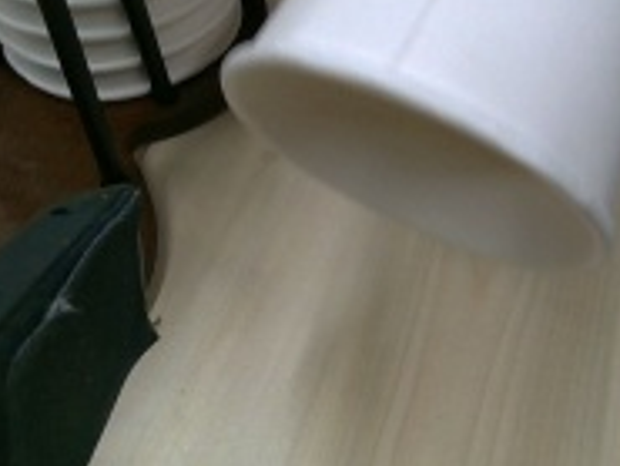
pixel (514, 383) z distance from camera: 20.9 cm
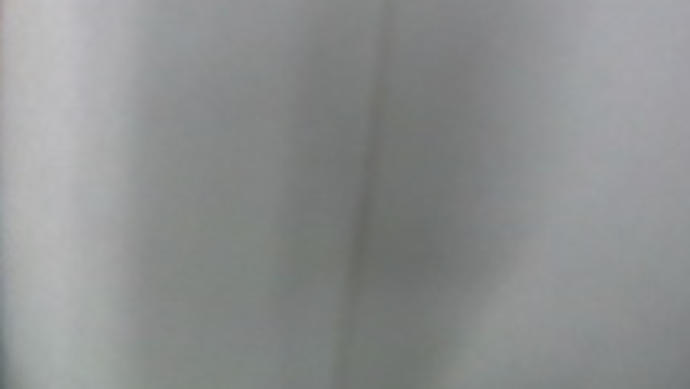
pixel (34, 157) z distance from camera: 5.5 cm
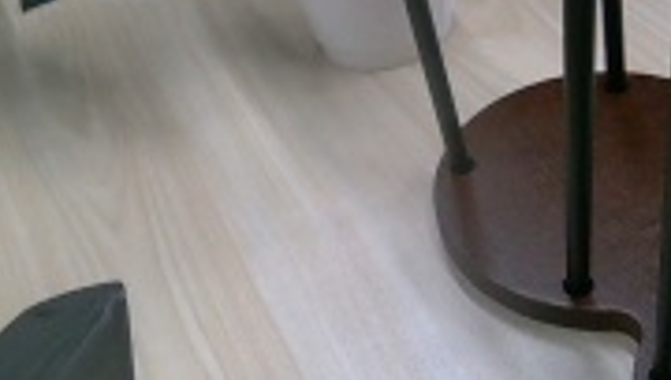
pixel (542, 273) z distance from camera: 23.7 cm
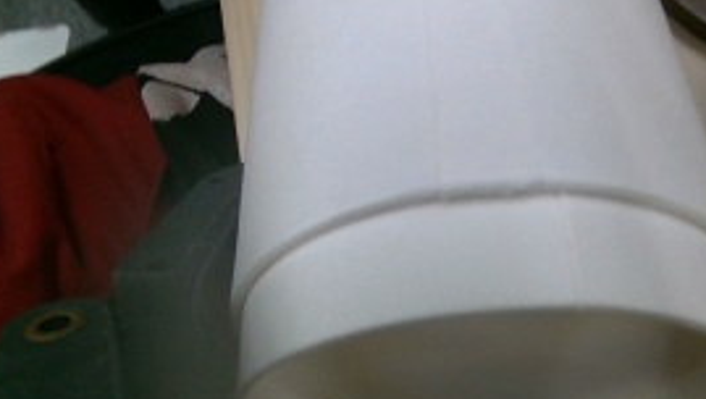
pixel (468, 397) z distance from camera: 8.2 cm
